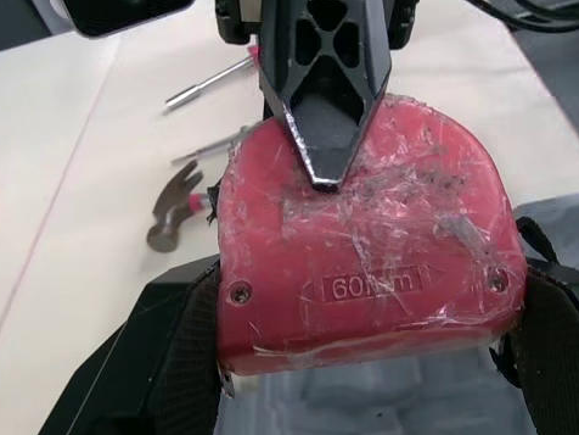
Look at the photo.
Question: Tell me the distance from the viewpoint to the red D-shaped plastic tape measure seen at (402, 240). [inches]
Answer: 3.4 in

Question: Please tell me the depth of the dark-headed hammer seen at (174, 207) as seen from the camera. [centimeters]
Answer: 33.7 cm

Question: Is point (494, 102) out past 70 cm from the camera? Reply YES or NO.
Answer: NO

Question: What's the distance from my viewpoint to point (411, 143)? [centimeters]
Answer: 9.6 cm

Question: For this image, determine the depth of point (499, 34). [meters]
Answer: 0.380 m

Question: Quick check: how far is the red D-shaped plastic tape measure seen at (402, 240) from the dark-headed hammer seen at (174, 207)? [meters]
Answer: 0.270 m

